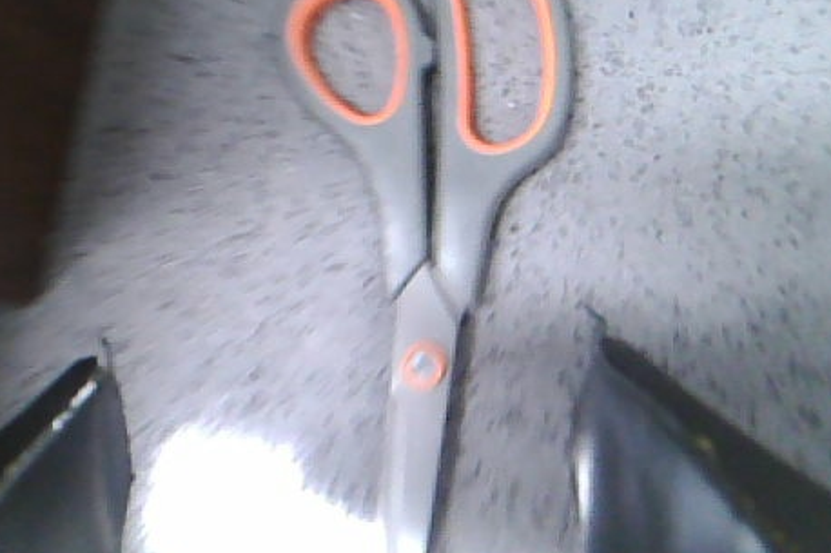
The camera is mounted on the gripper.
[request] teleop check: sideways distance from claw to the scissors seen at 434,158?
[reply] 2.6 cm right
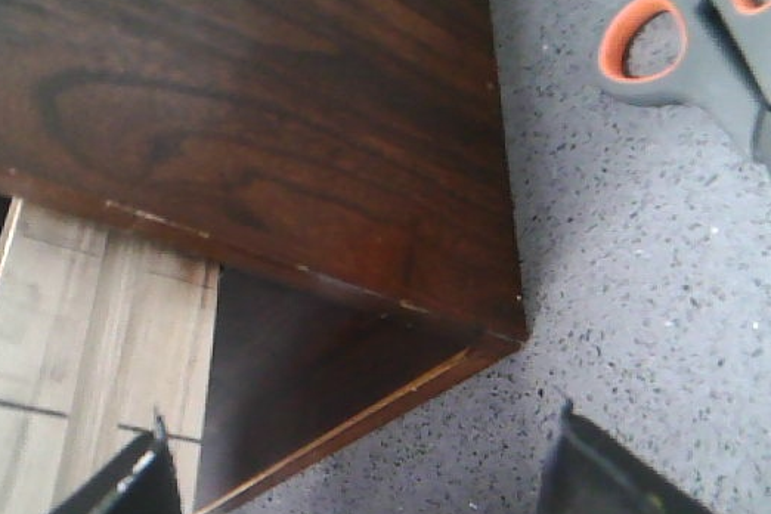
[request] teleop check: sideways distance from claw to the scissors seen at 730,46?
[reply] 11.3 cm right
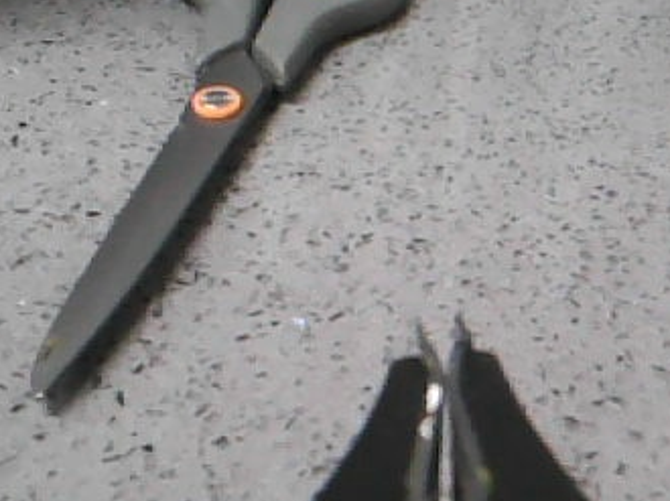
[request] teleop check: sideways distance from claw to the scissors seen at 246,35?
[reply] 4.8 cm left
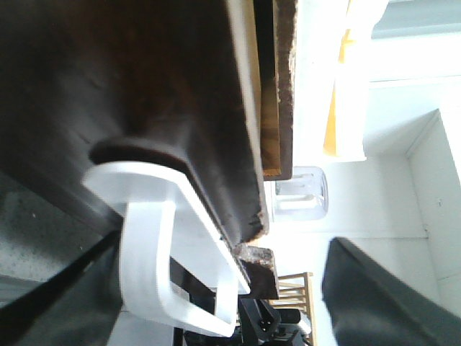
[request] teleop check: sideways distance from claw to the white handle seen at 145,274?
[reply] 2.5 cm left
